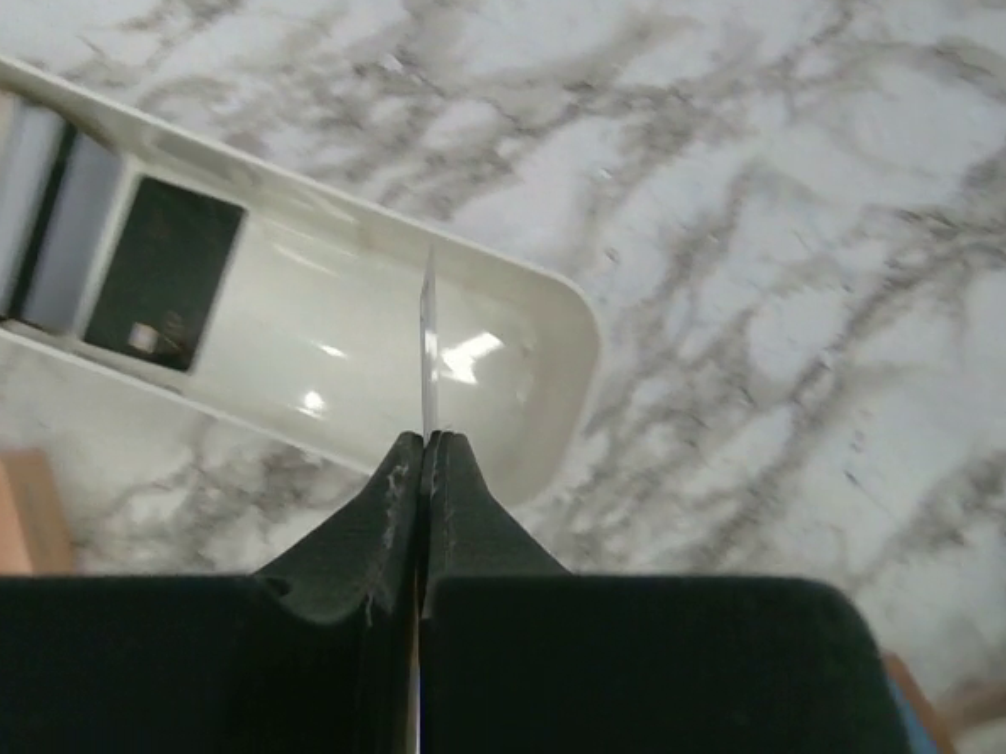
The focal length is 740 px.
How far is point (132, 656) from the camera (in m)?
0.032
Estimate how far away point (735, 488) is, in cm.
38.6
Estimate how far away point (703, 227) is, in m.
0.395
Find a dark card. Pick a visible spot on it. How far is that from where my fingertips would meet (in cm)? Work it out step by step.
Where the fingertips would meet: pixel (433, 449), depth: about 14.9 cm
Dark card: pixel (180, 227), depth: about 35.1 cm
Forward = object depth - fingertip depth = 35.1 - 14.9 = 20.2 cm
Right of the fingertips: about -13.2 cm
Down from the fingertips: about -8.0 cm
Straight-line distance = sqrt(forward^2 + right^2 + down^2) = sqrt(20.2^2 + (-13.2)^2 + (-8.0)^2) = 25.4 cm
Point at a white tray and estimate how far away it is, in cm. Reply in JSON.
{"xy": [305, 368], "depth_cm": 35.7}
